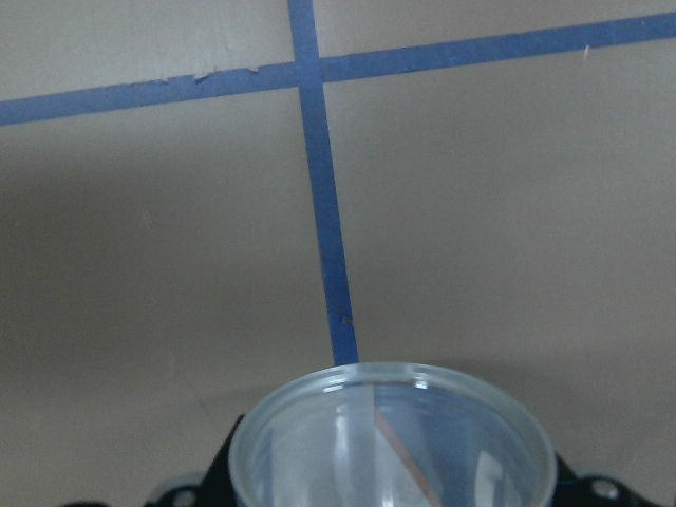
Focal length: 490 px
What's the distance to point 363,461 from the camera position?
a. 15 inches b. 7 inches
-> b. 7 inches
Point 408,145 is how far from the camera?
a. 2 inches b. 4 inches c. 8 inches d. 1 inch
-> c. 8 inches
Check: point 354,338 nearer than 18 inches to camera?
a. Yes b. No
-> a. Yes
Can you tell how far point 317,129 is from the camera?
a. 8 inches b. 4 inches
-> a. 8 inches
